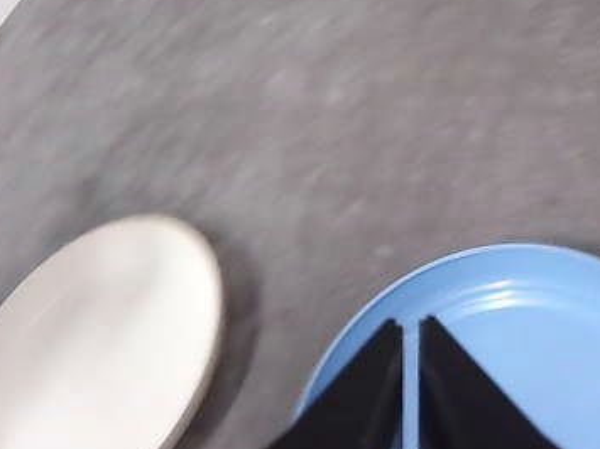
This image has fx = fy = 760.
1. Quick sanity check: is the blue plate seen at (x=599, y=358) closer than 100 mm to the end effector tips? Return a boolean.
False
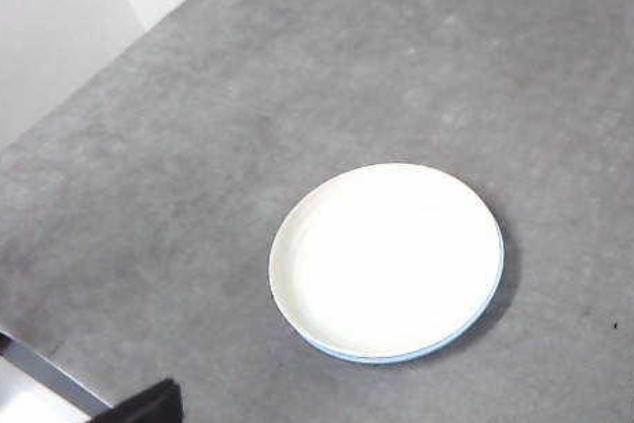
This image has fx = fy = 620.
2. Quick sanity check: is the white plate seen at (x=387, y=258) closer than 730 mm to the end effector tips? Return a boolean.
True
